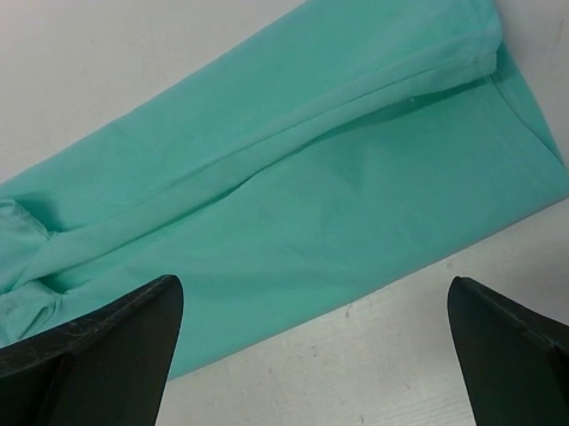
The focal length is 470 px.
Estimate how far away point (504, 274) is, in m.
0.281
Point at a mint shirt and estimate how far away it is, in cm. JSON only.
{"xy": [294, 211], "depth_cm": 32.9}
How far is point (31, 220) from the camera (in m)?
0.417
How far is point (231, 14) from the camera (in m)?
0.365
